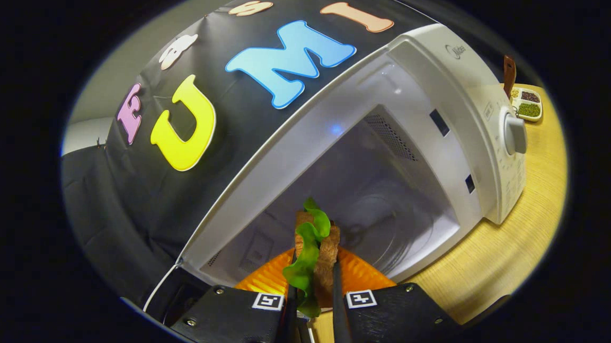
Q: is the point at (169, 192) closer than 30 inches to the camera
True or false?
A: True
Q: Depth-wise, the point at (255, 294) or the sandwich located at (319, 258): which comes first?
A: Should be the point at (255, 294).
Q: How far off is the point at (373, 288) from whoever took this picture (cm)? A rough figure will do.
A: The depth is 7 centimetres.
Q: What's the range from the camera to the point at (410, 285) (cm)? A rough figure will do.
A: That's 6 centimetres.
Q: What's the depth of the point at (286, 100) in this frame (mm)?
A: I'd estimate 413 millimetres.
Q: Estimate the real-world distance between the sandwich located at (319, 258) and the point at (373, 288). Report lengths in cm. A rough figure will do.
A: I'd say 4 centimetres.
